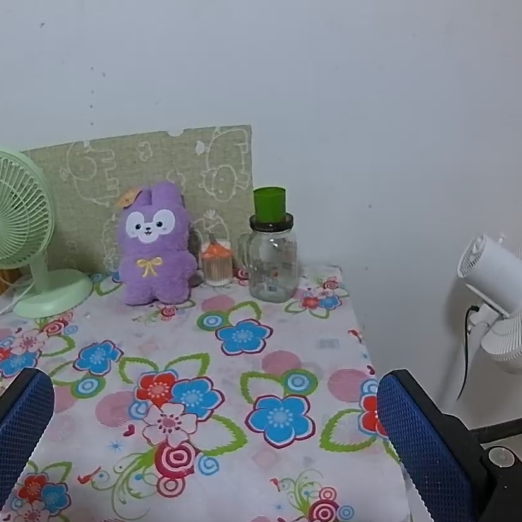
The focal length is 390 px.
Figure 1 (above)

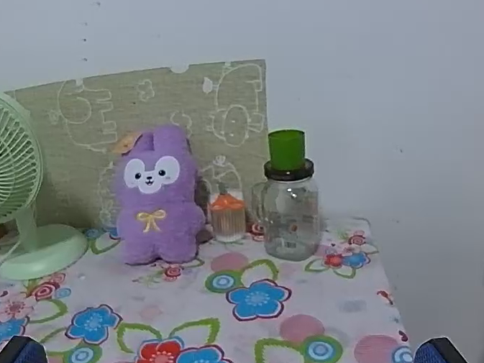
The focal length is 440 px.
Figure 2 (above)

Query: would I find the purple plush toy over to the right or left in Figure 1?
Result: left
